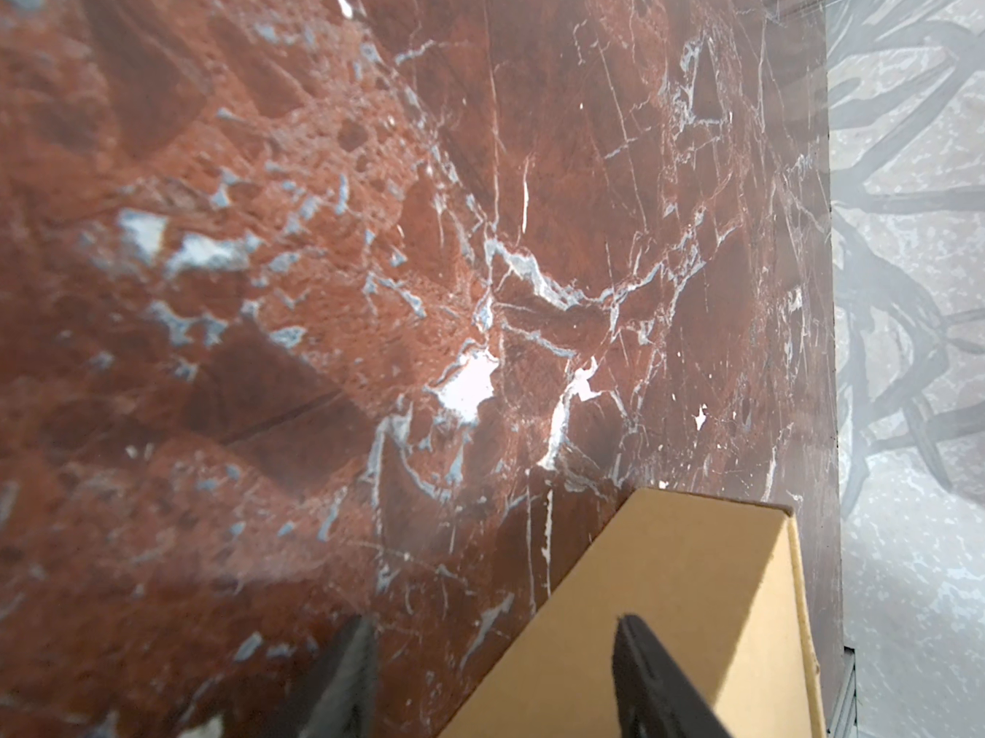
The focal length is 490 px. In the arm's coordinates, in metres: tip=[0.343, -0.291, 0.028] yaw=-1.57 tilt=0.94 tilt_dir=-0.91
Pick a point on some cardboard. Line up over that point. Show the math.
Cardboard: pixel (739, 607)
Where the gripper would land: (417, 615)
Gap right in the image ≈ 0.065 m
Gap up in the image ≈ -0.006 m
Image right, in the arm's axes = (cos(yaw), sin(yaw)) = (cos(-1.57), sin(-1.57)) = (0.001, -1.000)
Image up, in the arm's axes = (-sin(yaw), cos(yaw)) = (1.000, 0.001)
Move = gap right × image right + gap up × image up = 0.065 × (0.001, -1.000) + (-0.006) × (1.000, 0.001) = (-0.006, -0.065) m
Goal = tip + move = (0.343, -0.291) + (-0.006, -0.065) = (0.337, -0.356) m
Distance to move = √((-0.006)² + (-0.065)²) = 0.065 m
Lined up already (within 0.02 m)? 0.065 ≥ 0.02, so no
